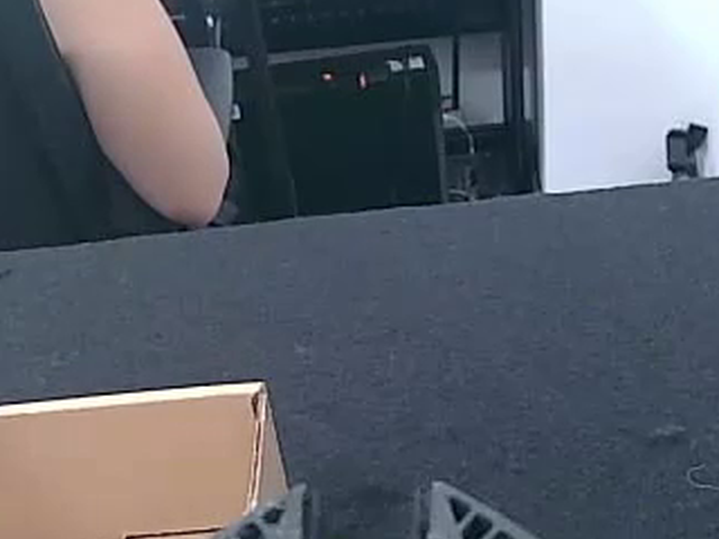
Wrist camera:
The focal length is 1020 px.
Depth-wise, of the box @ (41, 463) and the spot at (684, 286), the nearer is the box @ (41, 463).
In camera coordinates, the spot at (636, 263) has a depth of thirty-five centimetres.
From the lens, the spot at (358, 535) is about twenty-eight centimetres away.
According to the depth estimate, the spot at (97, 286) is forty-one centimetres from the camera.
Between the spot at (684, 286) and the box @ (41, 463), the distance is twenty-one centimetres.
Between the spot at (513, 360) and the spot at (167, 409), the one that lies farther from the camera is the spot at (513, 360).
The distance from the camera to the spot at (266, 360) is thirty-five centimetres.
